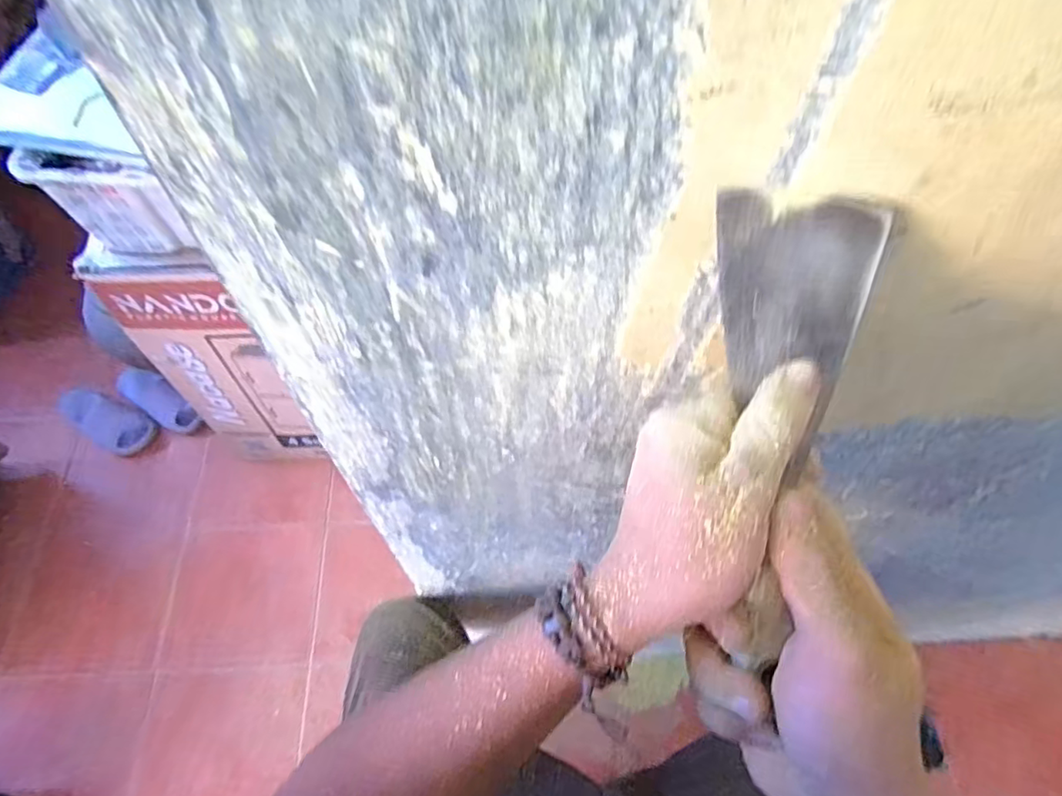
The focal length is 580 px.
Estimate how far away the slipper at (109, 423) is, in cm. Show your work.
Edge pixels: (59, 398), (153, 444)
Real size across the line of sight ~ 24.3 cm
Apparent size = sqrt((153 - 59)**2 + (444 - 398)**2) = 105 px
Depth = focal length * real size / apparent size = 580 * 24.3 / 105 = 134.2 cm
